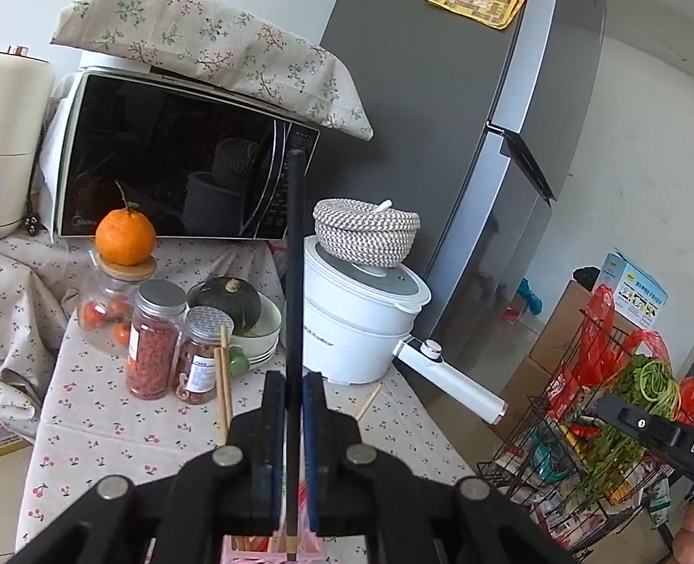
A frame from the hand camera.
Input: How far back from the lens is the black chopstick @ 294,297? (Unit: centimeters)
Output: 11.7
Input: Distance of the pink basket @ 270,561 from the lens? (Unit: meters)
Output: 0.214
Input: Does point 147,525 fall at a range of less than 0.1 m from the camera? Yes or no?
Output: Yes.
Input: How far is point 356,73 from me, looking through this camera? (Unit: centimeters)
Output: 82.5
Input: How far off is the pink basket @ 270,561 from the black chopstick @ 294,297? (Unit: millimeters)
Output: 229
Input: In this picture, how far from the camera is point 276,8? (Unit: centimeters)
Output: 76.0
